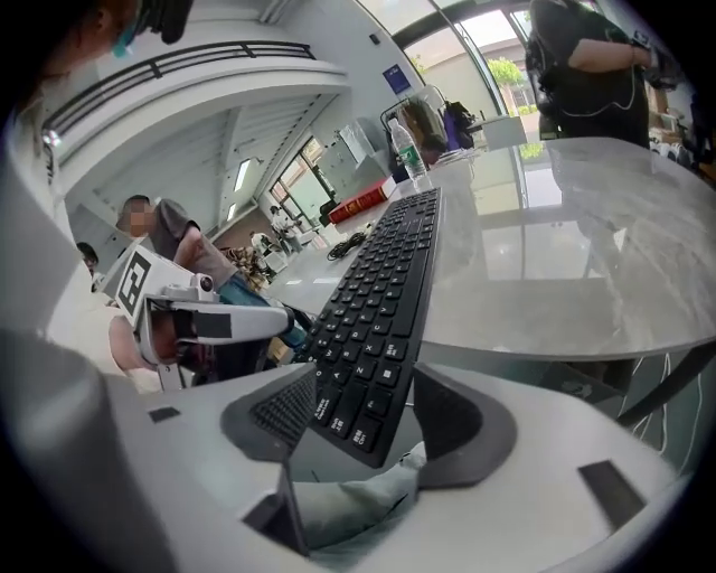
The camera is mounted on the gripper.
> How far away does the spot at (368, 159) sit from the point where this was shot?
250.6 cm.
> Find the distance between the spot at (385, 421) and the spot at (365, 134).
353.2 cm.
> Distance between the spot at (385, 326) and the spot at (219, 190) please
501.8 cm.
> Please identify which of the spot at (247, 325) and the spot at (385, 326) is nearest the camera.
The spot at (247, 325).
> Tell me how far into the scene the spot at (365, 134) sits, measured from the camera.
238.8 cm.
